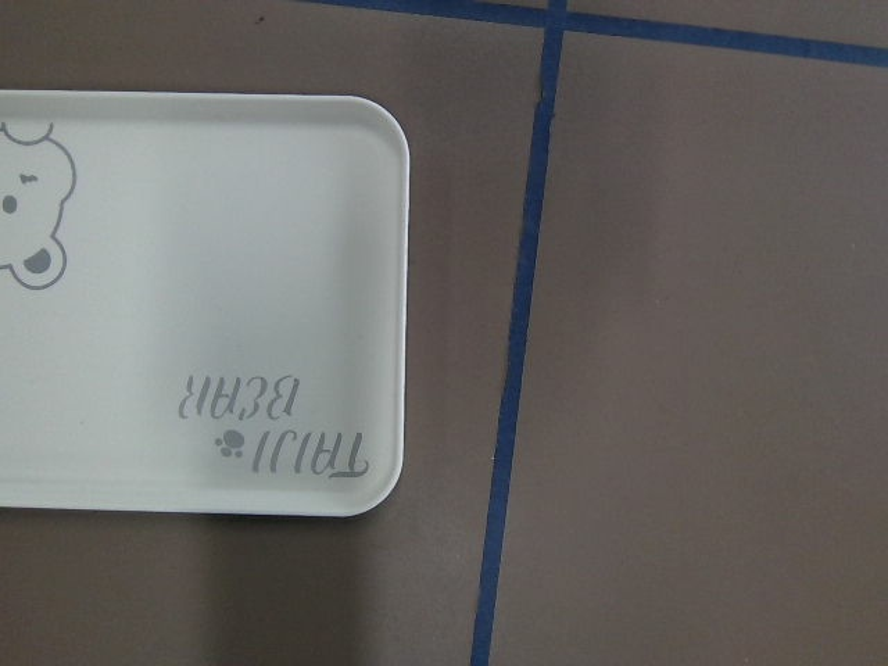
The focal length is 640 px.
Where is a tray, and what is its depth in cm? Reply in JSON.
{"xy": [204, 246], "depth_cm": 35.0}
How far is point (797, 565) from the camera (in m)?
0.357
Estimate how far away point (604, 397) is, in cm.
35.4
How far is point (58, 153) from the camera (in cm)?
34.8
